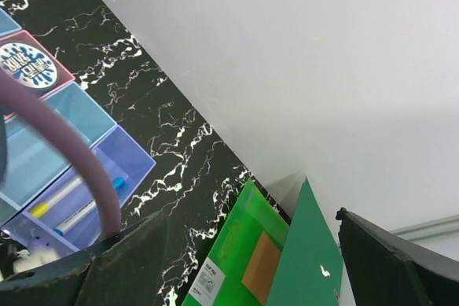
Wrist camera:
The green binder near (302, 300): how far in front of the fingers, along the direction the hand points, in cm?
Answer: Approximately 9.8cm
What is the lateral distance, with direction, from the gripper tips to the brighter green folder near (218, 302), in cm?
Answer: Left 5.8cm
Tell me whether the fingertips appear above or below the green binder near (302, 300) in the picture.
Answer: Above
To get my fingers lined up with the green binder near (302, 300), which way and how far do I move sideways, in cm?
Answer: Right 8.6cm
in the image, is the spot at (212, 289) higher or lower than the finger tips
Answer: Lower
